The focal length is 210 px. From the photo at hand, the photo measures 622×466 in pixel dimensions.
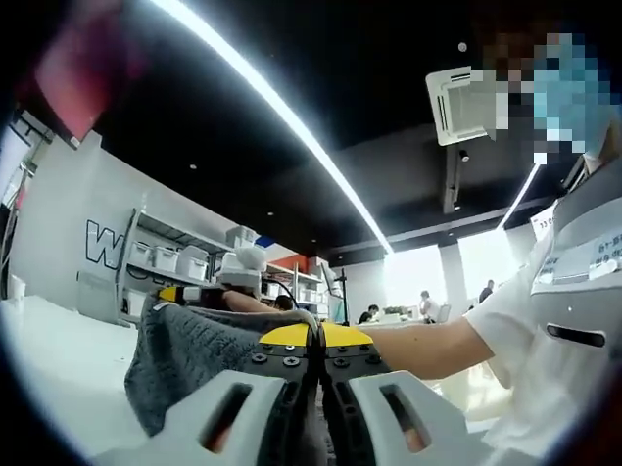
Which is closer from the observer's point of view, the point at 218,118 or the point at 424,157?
the point at 218,118

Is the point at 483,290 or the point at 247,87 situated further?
the point at 483,290

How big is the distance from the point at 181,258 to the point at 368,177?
2.961 meters

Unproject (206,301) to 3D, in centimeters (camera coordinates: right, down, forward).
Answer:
(-15.6, 10.2, 26.8)

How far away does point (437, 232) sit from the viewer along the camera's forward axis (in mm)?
4989

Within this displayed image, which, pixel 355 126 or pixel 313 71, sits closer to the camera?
pixel 313 71

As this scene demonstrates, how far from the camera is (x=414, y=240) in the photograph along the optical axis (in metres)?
5.243

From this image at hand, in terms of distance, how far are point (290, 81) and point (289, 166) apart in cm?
126.4

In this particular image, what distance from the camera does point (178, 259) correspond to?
2.120m

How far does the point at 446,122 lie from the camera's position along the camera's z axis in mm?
1527

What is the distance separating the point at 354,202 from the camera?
306.0 cm

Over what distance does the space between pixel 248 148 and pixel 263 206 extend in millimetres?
1310

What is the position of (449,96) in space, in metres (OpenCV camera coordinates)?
(1.244, -1.232, 1.243)

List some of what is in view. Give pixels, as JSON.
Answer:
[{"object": "white table", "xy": [56, 369]}]

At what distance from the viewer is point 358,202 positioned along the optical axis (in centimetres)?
308.6

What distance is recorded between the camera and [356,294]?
5.628 m

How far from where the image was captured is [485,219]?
412.5cm

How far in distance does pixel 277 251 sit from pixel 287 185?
79.55 inches
